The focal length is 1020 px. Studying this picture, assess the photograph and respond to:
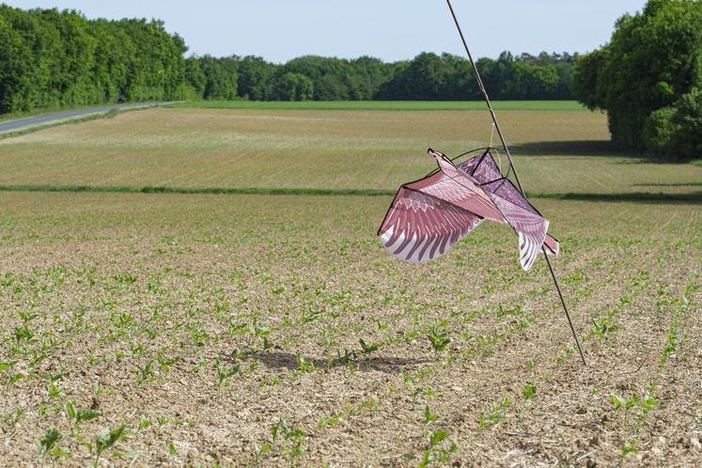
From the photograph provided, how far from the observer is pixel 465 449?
25.8 ft

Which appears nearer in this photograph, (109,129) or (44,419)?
(44,419)

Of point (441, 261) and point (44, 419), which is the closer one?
point (44, 419)

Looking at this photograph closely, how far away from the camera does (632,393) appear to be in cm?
962

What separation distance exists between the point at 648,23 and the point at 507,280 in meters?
55.2

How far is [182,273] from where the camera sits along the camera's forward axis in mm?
17531

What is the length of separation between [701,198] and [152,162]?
28690mm

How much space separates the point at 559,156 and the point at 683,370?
181ft

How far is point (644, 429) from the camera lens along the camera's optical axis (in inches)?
332

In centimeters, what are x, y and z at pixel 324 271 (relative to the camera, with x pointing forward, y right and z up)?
(1856, -48, -68)

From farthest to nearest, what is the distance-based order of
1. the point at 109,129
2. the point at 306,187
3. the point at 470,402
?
the point at 109,129
the point at 306,187
the point at 470,402

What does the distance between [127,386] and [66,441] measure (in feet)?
5.63

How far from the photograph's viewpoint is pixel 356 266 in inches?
755

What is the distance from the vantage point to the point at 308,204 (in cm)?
3616

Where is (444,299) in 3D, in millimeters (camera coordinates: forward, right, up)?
(15367, 1416, -984)

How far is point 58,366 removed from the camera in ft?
33.3

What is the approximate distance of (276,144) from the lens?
2776 inches

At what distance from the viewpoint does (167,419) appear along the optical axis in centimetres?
850

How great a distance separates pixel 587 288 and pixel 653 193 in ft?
84.1

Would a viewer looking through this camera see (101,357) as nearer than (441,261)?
Yes

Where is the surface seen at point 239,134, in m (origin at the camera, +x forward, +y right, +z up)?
(78.19, -8.57, 7.60)

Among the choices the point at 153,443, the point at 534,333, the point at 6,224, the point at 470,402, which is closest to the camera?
the point at 153,443

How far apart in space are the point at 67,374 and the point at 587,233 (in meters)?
19.3
